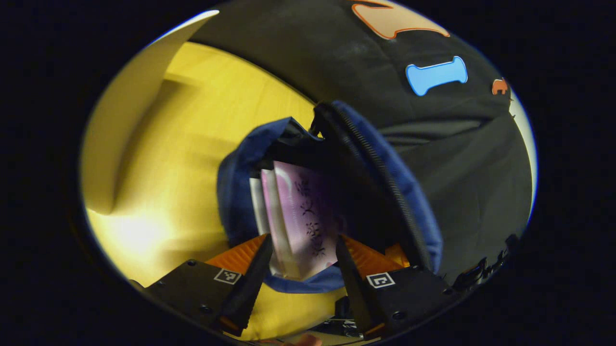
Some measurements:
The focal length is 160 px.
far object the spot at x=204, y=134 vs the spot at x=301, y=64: the spot at x=301, y=64
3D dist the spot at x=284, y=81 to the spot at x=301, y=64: 0.11 m
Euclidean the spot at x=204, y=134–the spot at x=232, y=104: 0.11 m
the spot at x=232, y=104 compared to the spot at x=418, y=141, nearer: the spot at x=232, y=104
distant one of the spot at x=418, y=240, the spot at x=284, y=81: the spot at x=284, y=81
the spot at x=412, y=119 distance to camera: 0.33 m
